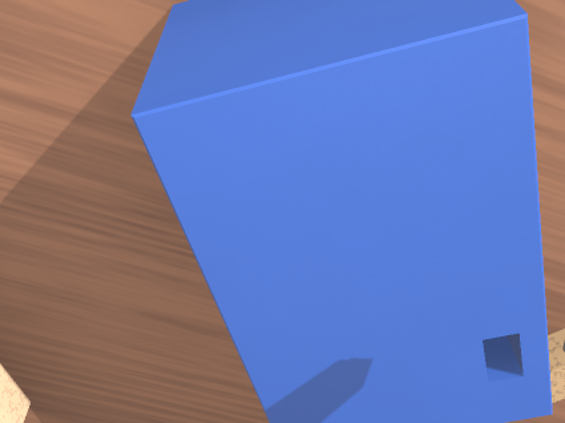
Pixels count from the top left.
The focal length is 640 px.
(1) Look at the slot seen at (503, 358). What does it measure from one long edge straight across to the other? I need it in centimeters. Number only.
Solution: 0.8
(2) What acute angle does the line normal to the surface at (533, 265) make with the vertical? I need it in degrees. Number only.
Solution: 1
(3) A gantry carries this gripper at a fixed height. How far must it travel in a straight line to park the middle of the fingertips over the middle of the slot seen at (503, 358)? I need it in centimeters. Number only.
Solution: 6.2
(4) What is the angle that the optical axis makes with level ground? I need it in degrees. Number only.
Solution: 53
